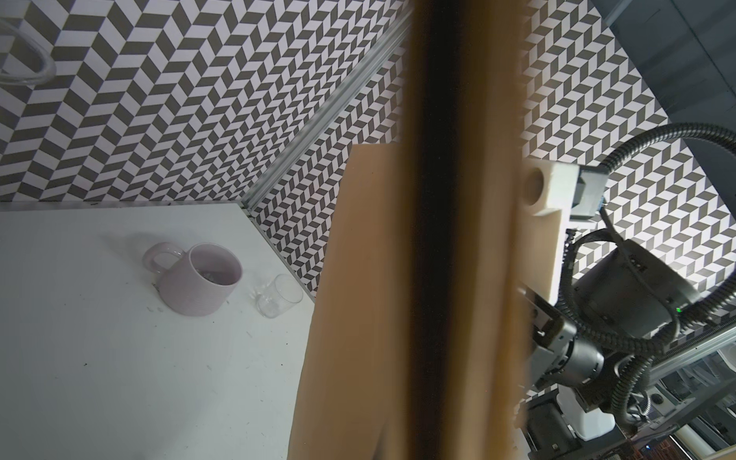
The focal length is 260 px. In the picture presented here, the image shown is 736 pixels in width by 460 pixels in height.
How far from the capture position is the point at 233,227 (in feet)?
2.294

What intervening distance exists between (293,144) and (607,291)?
2.359 ft

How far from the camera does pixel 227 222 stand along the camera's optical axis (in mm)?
696

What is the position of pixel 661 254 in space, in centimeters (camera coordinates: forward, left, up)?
(55.6, -69.7, -5.1)

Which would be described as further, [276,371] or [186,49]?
[276,371]

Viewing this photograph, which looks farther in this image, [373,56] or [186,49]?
[373,56]

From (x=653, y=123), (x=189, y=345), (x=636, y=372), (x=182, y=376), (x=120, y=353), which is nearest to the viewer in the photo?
(x=636, y=372)

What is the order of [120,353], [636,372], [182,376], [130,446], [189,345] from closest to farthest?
[636,372], [130,446], [120,353], [182,376], [189,345]

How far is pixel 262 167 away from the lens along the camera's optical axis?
75.6 centimetres

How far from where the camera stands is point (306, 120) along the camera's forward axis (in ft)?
2.340

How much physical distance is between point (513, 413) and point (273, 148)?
2.437ft

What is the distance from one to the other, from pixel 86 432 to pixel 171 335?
0.456ft

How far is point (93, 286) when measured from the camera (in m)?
0.429

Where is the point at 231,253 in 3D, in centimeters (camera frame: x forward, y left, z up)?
(53.4, 25.8, -4.7)

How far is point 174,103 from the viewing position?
46.8 centimetres

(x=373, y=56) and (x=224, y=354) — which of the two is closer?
(x=224, y=354)

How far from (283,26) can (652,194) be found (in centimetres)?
82.8

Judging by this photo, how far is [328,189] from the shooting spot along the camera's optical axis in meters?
0.769

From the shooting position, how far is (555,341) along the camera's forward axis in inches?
5.38

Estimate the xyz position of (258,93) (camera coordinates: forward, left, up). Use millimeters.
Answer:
(553, 206, 243)

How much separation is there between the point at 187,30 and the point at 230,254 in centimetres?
32.4

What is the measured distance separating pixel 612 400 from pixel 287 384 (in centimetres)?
53.1

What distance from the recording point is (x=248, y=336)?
54.6 centimetres
